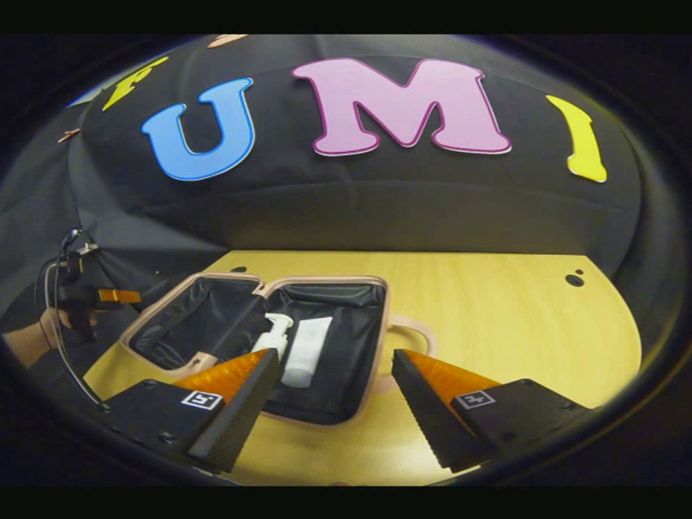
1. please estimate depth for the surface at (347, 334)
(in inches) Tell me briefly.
In camera coordinates, the surface at (347, 334) has a depth of 12.8 inches.
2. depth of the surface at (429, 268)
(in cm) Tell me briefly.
The camera sees the surface at (429, 268) at a depth of 47.2 centimetres.
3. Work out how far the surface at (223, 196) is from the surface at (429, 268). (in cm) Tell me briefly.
The real-world distance between the surface at (223, 196) and the surface at (429, 268) is approximately 52.5 centimetres.
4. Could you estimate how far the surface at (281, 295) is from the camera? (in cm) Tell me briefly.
The camera is separated from the surface at (281, 295) by 39.3 centimetres.
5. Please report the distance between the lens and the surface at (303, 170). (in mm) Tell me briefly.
Along the camera's viewing axis, the surface at (303, 170) is 401 millimetres out.
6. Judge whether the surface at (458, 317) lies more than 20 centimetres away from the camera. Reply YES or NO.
YES
